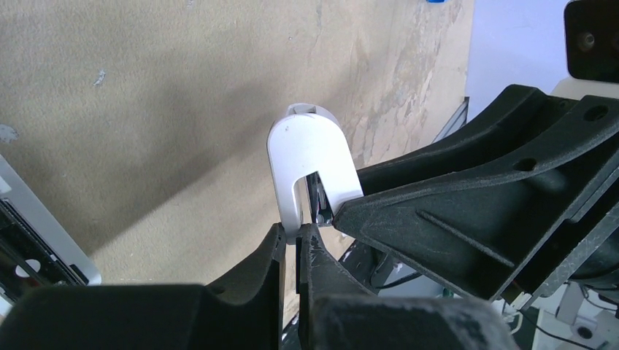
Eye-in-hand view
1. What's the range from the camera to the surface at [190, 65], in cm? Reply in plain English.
The distance from the camera to the surface at [190, 65] is 15.4 cm.
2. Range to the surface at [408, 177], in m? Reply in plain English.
Measured from the camera, the surface at [408, 177] is 0.162 m away.
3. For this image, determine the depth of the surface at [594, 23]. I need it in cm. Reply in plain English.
Relative to the camera, the surface at [594, 23] sits at a depth of 15.1 cm.
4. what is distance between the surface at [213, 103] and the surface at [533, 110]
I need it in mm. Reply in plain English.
Taking depth into account, the surface at [213, 103] and the surface at [533, 110] are 168 mm apart.
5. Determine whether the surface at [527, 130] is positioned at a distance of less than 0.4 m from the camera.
yes
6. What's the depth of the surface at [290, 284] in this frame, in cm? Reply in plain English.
The z-distance from the camera to the surface at [290, 284] is 9.0 cm.
